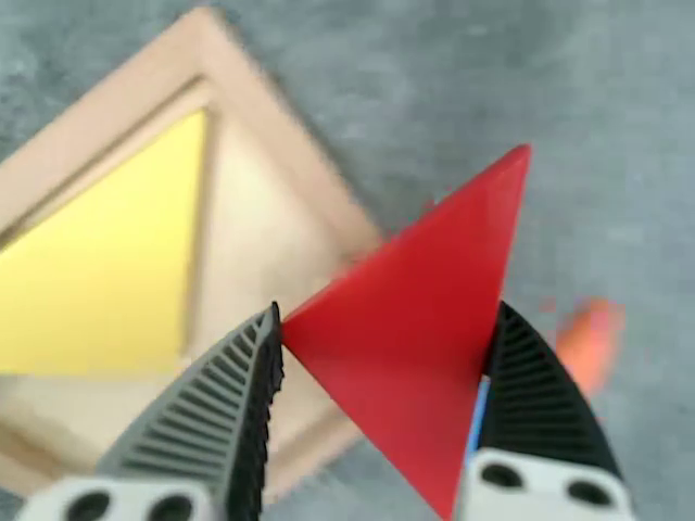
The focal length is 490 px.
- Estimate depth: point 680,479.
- 24.1 centimetres
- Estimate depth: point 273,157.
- 12.8 centimetres
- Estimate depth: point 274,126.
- 12.4 centimetres
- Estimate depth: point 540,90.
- 15.3 centimetres
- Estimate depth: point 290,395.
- 15.2 centimetres
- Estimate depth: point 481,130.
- 15.0 centimetres
